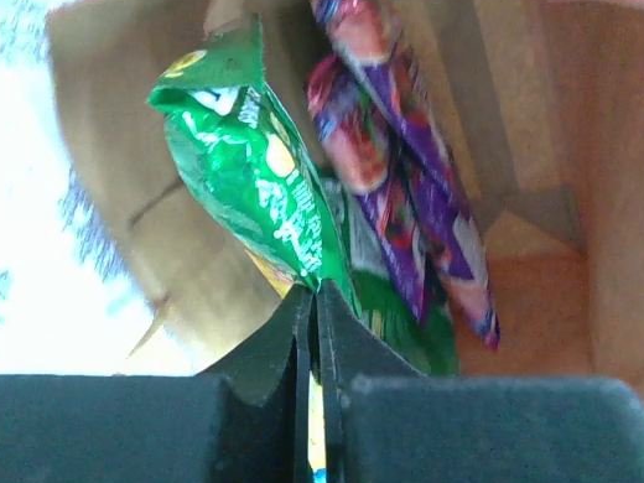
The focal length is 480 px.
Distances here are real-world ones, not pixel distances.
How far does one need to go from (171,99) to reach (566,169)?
351 mm

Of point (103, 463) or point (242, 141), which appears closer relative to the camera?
point (103, 463)

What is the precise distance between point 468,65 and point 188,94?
0.967 feet

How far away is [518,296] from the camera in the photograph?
0.365 metres

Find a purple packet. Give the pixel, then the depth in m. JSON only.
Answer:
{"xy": [403, 191], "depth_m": 0.292}

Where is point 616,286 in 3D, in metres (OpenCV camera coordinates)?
(0.179, 0.027, 0.291)

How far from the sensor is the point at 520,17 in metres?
0.321

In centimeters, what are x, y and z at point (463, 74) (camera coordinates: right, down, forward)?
(10.8, -12.7, 36.0)

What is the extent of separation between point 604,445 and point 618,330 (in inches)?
11.99

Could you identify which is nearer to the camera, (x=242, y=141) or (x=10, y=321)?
(x=242, y=141)

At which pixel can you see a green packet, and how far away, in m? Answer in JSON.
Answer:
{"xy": [250, 166], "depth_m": 0.119}

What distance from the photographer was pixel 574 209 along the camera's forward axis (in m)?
0.390

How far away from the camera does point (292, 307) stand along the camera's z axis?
0.379 ft

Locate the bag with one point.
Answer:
[619, 171]

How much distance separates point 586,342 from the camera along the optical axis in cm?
31.5

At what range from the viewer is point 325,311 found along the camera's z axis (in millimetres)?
115

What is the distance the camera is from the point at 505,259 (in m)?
0.403

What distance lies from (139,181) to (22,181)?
0.151 ft

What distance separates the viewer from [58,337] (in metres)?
0.186
